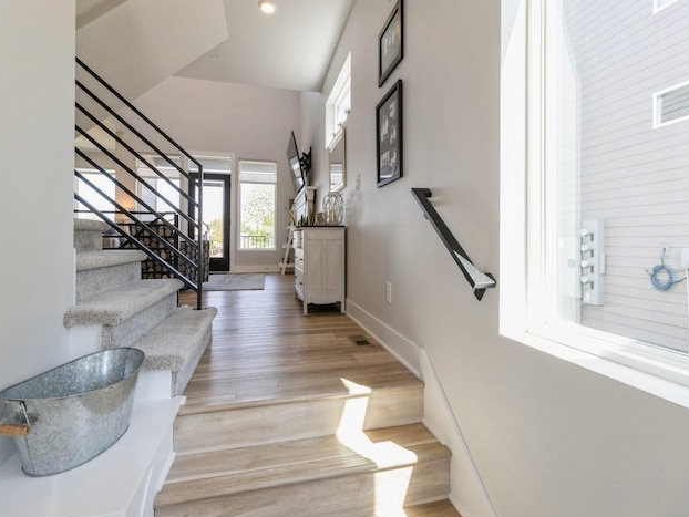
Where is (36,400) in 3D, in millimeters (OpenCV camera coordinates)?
(-820, 377, 867)

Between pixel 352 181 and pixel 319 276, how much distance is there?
0.95 metres

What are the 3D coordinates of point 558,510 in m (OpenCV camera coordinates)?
(0.58, 0.69, 0.88)

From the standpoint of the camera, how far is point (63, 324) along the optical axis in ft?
4.16

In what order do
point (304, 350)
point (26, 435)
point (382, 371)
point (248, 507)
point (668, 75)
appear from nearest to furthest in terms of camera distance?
point (668, 75) → point (26, 435) → point (248, 507) → point (382, 371) → point (304, 350)

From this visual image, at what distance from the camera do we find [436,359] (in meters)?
1.51

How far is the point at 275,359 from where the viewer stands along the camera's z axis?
1903 mm

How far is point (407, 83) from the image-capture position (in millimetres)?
1849

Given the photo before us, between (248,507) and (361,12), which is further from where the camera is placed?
(361,12)

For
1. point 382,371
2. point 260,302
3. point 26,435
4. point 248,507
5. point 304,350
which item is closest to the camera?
point 26,435

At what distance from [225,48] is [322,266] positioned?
2.61 metres

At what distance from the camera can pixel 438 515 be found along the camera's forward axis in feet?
4.14

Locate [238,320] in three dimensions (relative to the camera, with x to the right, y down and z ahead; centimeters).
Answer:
(-93, 55, 285)

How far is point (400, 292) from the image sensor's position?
1.96 metres

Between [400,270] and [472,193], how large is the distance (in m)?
0.80

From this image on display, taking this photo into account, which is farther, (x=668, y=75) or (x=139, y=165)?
(x=139, y=165)

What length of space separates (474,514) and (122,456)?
1.22 m

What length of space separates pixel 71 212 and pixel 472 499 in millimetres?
1946

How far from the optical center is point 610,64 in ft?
2.82

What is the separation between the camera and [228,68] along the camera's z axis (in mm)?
3903

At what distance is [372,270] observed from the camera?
97.5 inches

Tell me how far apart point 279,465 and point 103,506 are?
1.86 ft

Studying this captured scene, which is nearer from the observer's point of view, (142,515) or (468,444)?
(142,515)
